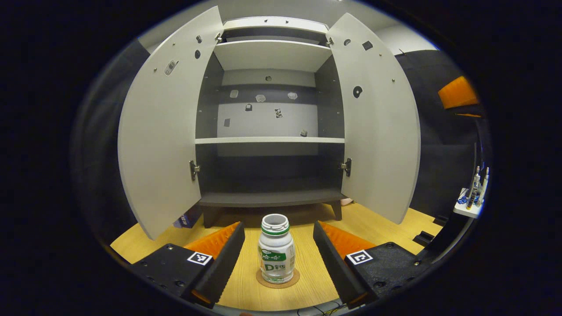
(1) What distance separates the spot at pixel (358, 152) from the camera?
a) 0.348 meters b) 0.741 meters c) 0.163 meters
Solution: a) 0.348 meters
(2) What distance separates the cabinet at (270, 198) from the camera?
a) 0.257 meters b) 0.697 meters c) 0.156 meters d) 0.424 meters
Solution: d) 0.424 meters
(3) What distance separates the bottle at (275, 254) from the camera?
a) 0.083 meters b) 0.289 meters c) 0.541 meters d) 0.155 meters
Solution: d) 0.155 meters
